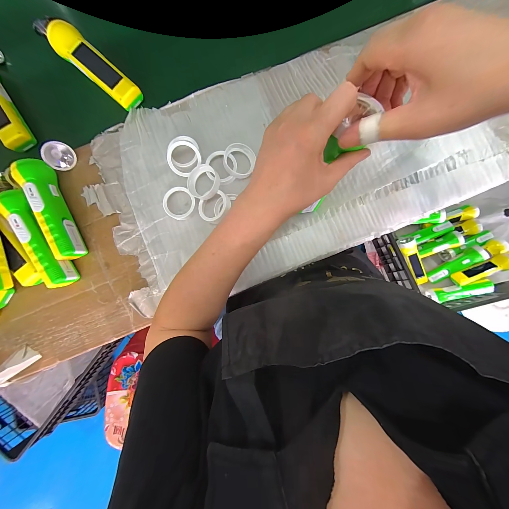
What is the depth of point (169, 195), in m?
0.341
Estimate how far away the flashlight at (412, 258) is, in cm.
75.3
